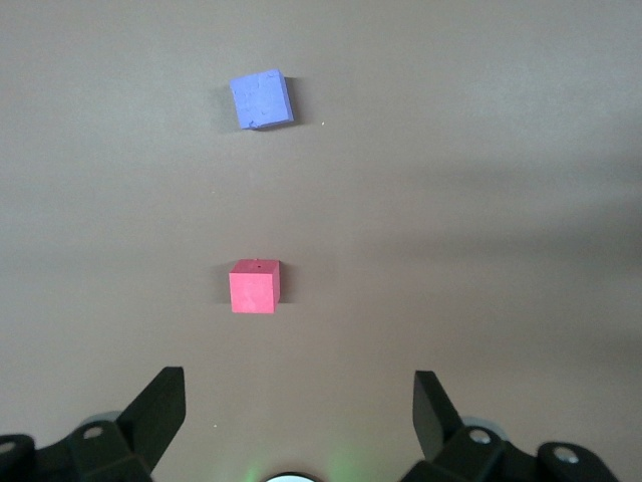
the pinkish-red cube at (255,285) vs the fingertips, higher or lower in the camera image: higher
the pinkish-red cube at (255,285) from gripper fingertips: 0.380 m
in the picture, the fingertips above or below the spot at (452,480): above
